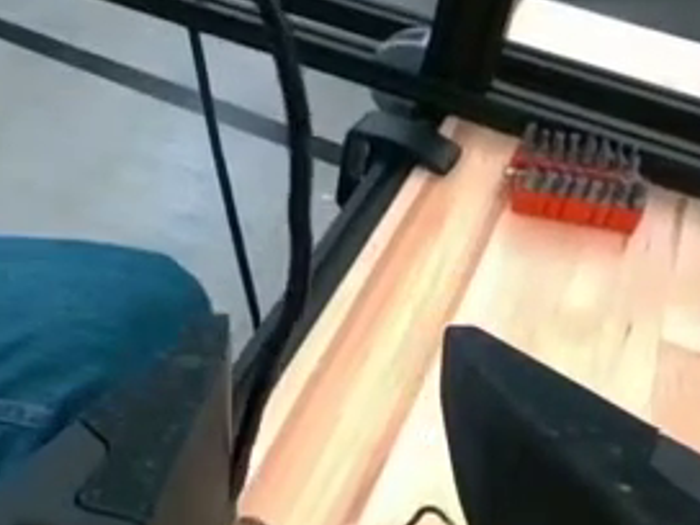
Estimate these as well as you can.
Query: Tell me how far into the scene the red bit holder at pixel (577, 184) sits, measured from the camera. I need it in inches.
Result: 16.9 in.
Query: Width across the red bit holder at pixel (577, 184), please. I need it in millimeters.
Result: Something like 69 mm.
